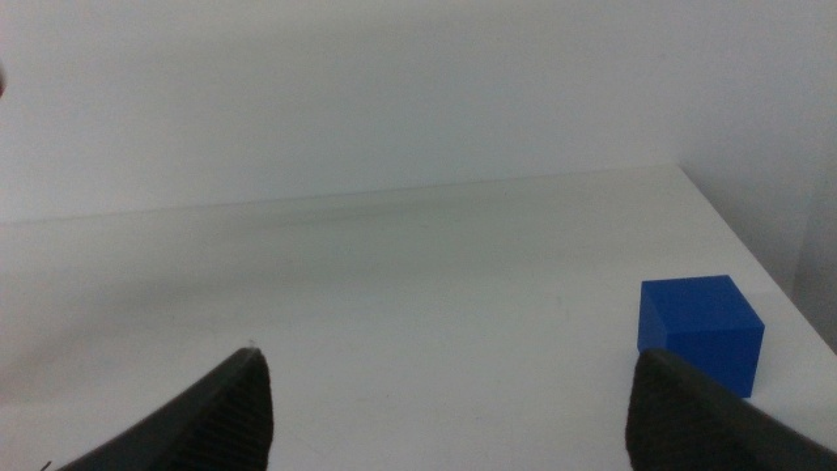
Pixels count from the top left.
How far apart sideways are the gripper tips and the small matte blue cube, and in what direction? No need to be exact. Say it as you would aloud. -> Right one hundred thirty-eight millimetres.
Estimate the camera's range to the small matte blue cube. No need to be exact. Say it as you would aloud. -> Three hundred six millimetres.
